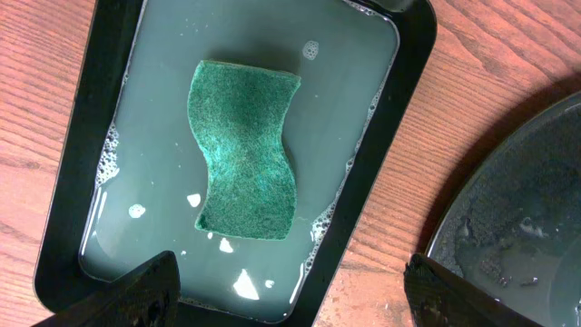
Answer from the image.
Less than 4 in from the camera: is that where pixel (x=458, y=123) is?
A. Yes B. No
B. No
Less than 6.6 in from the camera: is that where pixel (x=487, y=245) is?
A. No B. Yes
A. No
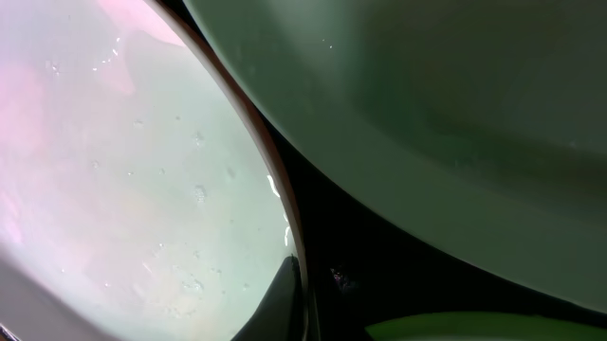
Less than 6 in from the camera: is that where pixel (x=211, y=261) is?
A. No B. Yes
B. Yes
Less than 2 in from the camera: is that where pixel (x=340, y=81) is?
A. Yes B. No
B. No
